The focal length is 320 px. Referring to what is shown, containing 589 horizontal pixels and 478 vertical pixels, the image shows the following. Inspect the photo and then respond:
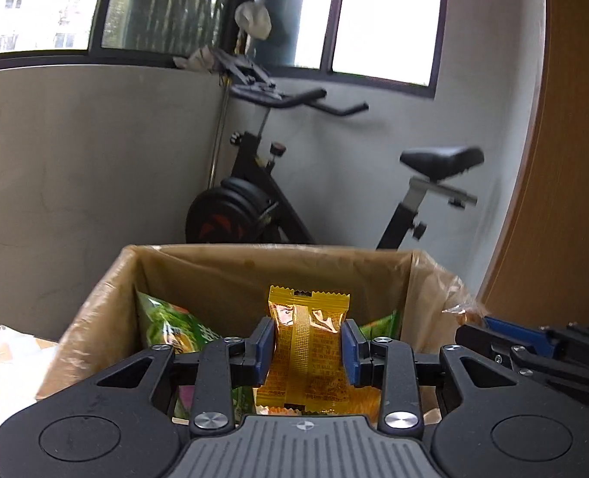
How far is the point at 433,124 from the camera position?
1.036m

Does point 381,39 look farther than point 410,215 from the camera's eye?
Yes

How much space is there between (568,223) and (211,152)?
139.9 cm

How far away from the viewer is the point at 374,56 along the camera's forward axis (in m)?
1.217

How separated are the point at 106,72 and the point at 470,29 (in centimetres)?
131.9

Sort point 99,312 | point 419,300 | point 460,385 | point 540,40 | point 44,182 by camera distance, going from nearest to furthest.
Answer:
point 460,385
point 99,312
point 419,300
point 540,40
point 44,182

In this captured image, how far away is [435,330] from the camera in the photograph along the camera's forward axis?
0.901 feet

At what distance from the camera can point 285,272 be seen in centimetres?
30.1

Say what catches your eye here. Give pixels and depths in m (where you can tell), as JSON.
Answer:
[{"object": "patterned tablecloth", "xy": [1, 346]}, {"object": "yellow-orange snack packet", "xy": [306, 346], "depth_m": 0.141}, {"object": "exercise bike", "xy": [269, 199], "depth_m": 1.140}, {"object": "open cardboard box", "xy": [96, 316], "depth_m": 0.181}]

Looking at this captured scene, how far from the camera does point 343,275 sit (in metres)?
0.309

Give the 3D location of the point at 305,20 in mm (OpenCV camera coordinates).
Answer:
(43, -1075, 1321)

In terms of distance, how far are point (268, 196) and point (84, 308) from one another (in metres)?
0.984

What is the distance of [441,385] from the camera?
86 mm

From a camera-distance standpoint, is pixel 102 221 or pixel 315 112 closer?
pixel 102 221

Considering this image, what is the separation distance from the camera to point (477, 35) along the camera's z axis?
34.24 inches

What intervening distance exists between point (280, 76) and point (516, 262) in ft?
4.243

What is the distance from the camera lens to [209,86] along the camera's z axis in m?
1.312

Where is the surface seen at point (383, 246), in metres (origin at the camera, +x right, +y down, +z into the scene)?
(0.271, 0.024, 0.960)
